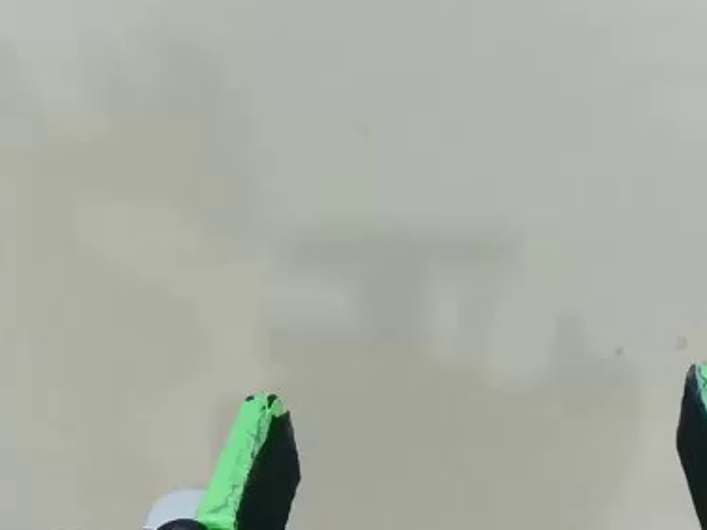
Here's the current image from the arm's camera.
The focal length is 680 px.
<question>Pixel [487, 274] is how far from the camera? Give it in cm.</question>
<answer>Roughly 27.2 cm from the viewpoint.</answer>
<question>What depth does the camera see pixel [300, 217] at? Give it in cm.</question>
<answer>The depth is 27.0 cm.</answer>
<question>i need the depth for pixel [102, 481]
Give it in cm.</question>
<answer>26.3 cm from the camera.</answer>
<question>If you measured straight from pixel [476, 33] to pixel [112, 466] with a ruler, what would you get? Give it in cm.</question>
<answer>23.8 cm</answer>
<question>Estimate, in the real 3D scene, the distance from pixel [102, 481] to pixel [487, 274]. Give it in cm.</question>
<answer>About 18.1 cm, straight-line.</answer>
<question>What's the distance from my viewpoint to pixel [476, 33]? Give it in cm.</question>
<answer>27.7 cm.</answer>
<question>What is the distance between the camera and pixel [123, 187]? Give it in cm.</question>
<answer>26.9 cm from the camera.</answer>
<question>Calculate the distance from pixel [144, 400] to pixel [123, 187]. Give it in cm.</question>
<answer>About 8.6 cm apart.</answer>
